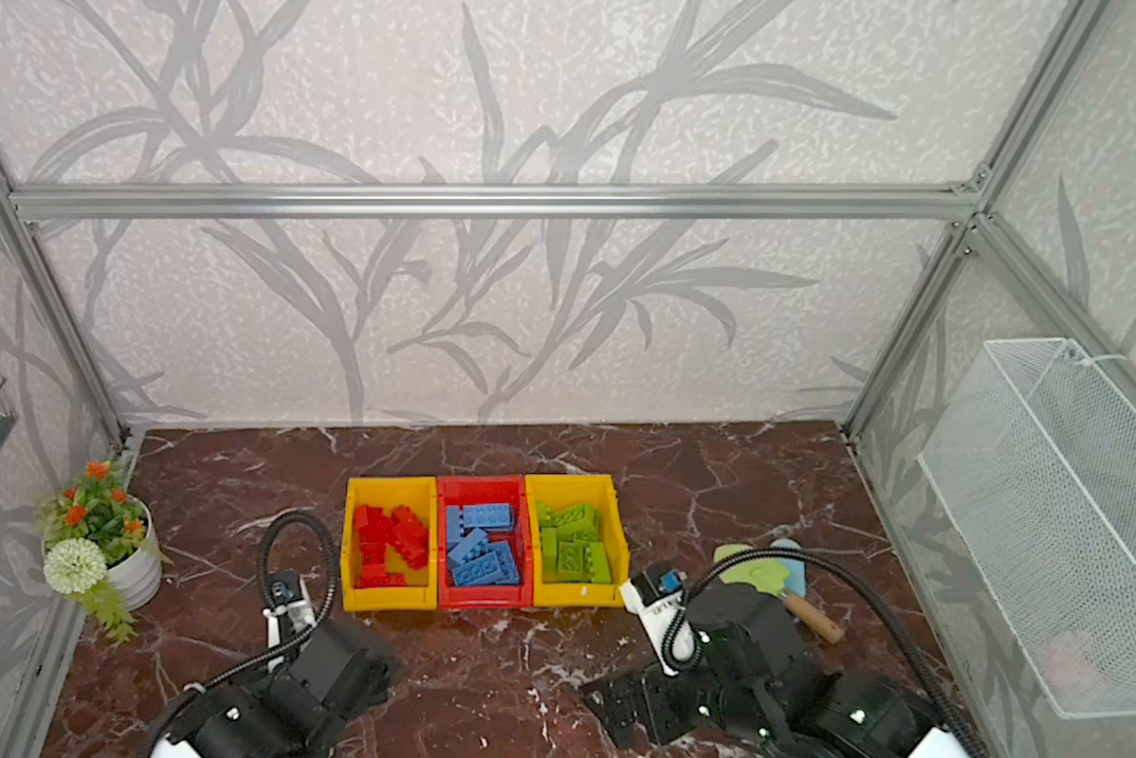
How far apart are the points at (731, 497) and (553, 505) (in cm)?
27.8
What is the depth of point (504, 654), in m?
0.98
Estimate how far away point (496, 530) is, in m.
1.08
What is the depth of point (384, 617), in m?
1.01
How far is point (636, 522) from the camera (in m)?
1.12
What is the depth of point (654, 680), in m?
0.67
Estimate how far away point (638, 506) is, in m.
1.14
